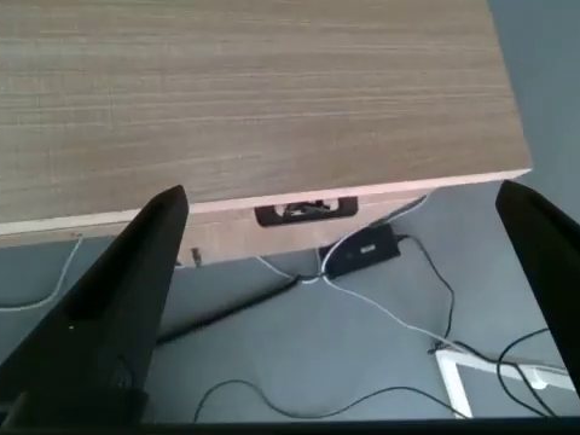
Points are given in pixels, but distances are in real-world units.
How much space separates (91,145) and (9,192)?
2.42 inches

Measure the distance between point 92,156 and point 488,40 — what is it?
1.271 feet

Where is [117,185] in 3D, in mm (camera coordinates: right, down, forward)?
(-126, -23, 295)

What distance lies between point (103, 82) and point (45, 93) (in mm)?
40

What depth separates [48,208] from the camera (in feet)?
0.931

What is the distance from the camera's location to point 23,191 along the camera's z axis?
0.282 m

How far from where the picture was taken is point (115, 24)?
317 mm

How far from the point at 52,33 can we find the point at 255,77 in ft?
0.506

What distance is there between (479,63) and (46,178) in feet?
1.295

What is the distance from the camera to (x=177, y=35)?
0.327 metres

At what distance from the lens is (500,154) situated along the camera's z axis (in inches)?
14.58

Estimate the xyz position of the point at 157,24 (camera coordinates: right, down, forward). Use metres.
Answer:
(-0.107, -0.157, 0.325)

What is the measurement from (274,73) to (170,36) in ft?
0.289

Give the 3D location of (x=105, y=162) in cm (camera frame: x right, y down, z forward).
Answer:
(-13.5, -4.0, 29.6)

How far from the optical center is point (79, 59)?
1.002 ft

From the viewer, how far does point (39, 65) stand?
0.299m

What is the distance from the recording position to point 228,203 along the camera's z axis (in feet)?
1.024

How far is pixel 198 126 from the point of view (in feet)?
1.038
